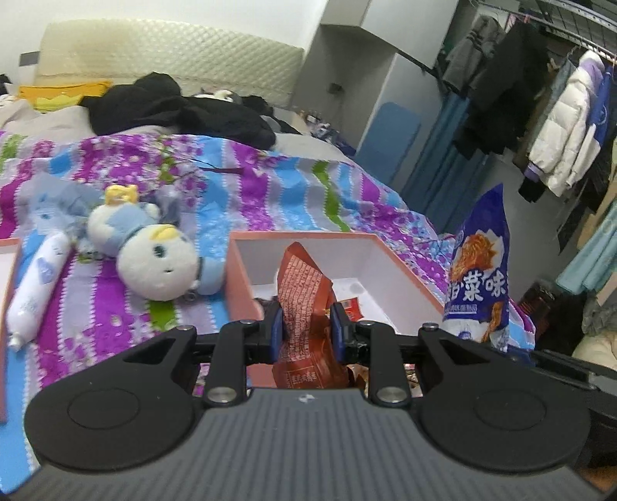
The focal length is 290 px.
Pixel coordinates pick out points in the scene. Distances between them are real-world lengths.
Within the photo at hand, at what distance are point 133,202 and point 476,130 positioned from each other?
149.7cm

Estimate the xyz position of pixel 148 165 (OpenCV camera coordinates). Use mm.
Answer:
(-365, -173, 571)

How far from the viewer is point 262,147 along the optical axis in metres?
0.914

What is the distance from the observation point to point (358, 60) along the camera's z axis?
1874mm

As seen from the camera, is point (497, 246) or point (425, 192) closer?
point (497, 246)

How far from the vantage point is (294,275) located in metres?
0.159

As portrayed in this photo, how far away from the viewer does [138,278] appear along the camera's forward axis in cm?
36.9

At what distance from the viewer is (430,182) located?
93.27 inches

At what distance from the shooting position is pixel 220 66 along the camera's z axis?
1556 millimetres

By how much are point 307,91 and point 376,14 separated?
82.1 centimetres

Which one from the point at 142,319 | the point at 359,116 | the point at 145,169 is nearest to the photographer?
the point at 142,319

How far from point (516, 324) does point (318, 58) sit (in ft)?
6.768

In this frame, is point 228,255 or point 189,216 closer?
point 228,255

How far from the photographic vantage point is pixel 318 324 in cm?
13.6

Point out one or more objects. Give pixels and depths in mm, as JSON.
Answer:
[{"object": "red packet", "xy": [304, 292], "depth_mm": 149}, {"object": "pink box", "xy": [401, 269], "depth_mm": 533}]

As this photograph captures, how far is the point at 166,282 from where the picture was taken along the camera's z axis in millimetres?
385

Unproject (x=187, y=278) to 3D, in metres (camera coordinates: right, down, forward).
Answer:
(-0.184, 0.055, 0.412)

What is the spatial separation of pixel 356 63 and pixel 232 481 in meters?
2.374
